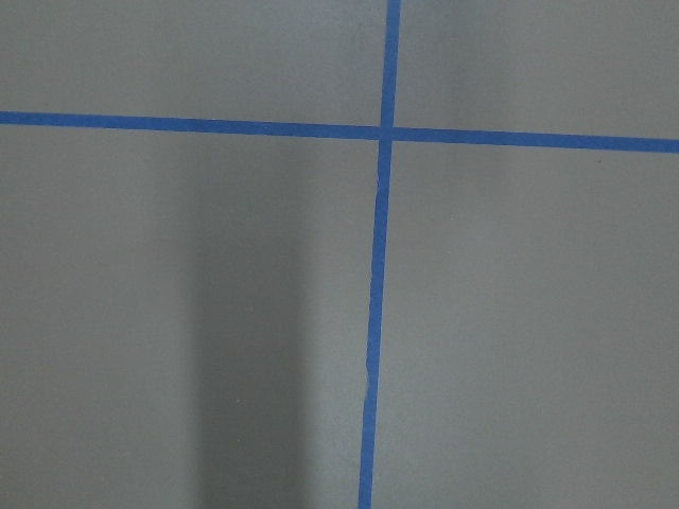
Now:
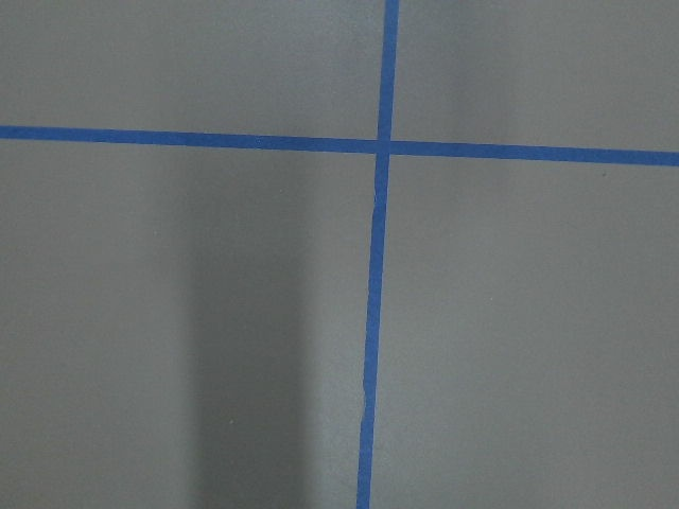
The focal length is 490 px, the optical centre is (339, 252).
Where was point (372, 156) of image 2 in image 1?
[375, 142]
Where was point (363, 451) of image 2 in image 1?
[365, 432]
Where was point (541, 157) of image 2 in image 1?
[539, 144]
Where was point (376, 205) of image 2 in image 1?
[378, 190]
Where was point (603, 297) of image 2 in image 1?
[599, 280]
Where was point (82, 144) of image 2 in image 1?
[91, 130]
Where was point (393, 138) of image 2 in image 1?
[395, 125]
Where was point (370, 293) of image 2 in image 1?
[373, 276]
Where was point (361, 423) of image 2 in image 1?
[363, 404]
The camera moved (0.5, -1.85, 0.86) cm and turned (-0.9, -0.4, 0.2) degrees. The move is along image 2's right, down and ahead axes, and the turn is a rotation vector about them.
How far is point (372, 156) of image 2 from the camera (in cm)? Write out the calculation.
Match in image 1: (375, 142)
Lens distortion: small
With the camera's turn undone = (375, 142) rotated by (0.9, 0.4, -0.2) degrees = (378, 134)
Shift in y = 134 - 156 = -22 px
Pixels from centre = 134 - 252 = -118 px
Depth = (focal length * move down - pixels from centre * move ahead) / shift = (490 * (-1.85) - (-118) * 0.86) / (-22) = (-906.5 - (-101.48)) / (-22) = -805.02 / (-22) = 36.6 cm
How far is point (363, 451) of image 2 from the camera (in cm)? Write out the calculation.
Match in image 1: (365, 432)
Lens distortion: small
With the camera's turn undone = (365, 432) rotated by (0.9, 0.4, -0.2) degrees = (369, 423)
Shift in y = 423 - 451 = -28 px
Pixels from centre = 423 - 252 = 171 px
Depth = (focal length * move down - pixels from centre * move ahead) / shift = (490 * (-1.85) - 171 * 0.86) / (-28) = (-906.5 - 147.06) / (-28) = -1053.56 / (-28) = 37.6 cm
